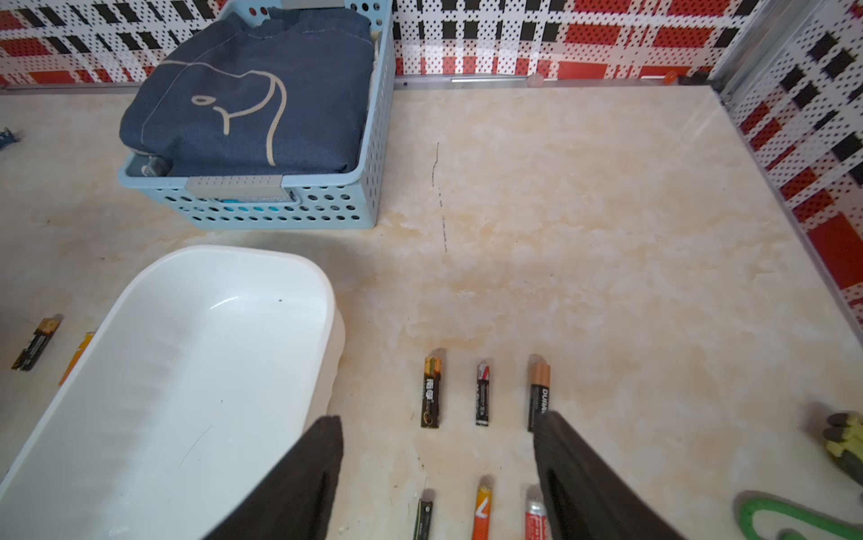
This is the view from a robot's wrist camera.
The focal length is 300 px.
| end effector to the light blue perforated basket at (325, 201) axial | 21 centimetres |
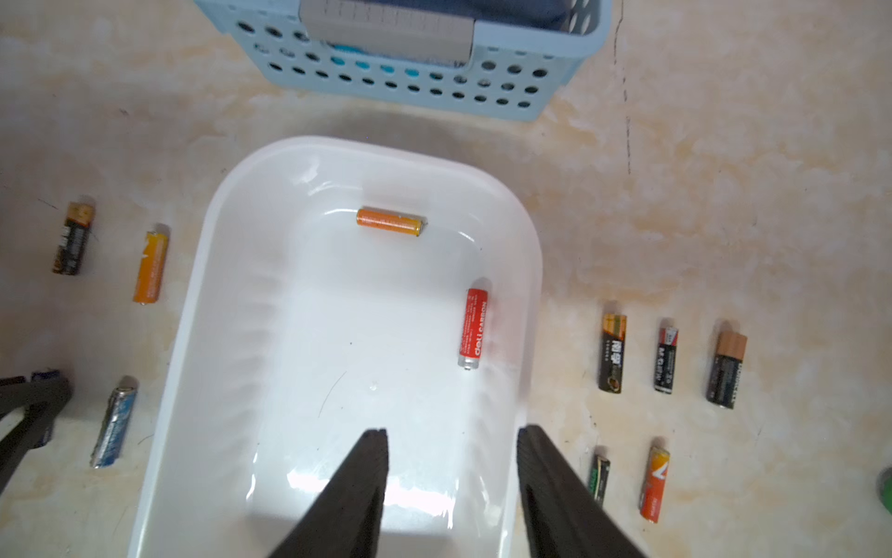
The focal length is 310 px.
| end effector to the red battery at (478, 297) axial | 12 centimetres |
